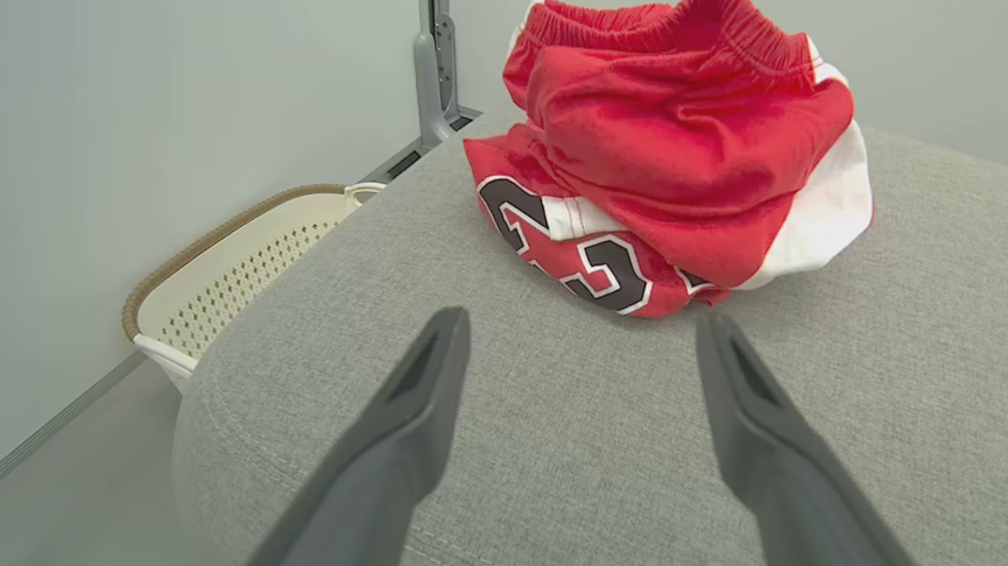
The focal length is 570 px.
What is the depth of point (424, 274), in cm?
31.0
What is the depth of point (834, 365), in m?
0.276
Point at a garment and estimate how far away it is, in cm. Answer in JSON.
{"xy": [672, 185], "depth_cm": 24.5}
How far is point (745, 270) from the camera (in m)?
0.254
